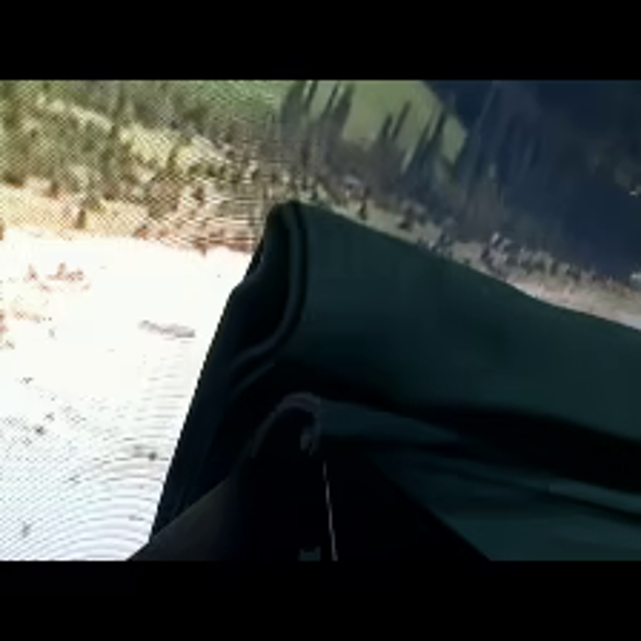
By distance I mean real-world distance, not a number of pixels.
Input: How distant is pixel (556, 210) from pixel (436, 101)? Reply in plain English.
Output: Just about 6.7 centimeters.
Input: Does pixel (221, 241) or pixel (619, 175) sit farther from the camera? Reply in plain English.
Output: Pixel (619, 175) lies farther out.
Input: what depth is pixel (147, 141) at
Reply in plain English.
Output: Pixel (147, 141) sits about 17.9 centimeters away.
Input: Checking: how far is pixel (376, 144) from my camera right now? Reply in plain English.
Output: Maybe 20.8 centimeters.
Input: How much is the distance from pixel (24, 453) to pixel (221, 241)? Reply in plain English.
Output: Just about 7.9 centimeters.
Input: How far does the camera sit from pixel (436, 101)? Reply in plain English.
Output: Looks like 21.3 centimeters.
